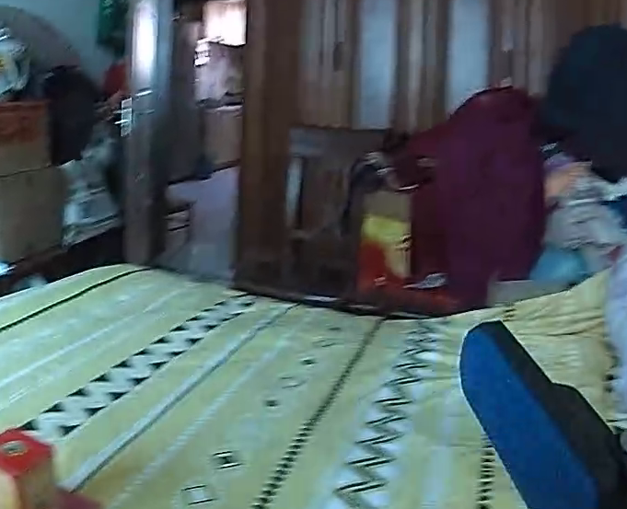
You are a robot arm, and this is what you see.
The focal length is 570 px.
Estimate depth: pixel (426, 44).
203.0 centimeters from the camera.

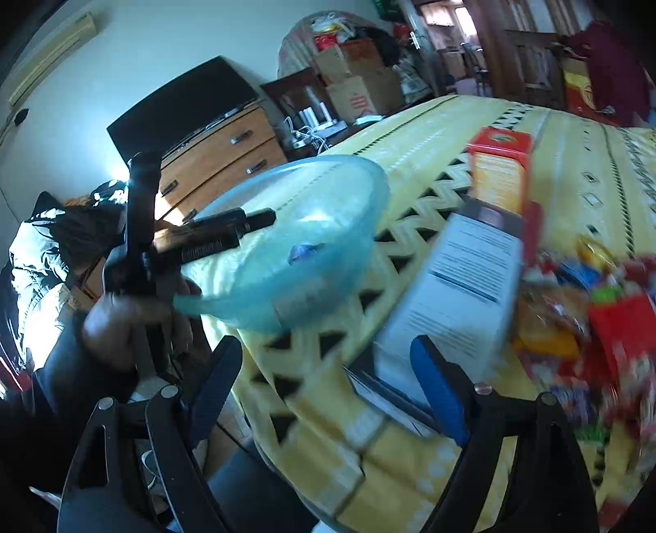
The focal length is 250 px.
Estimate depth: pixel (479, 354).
10.4 centimeters from the camera.

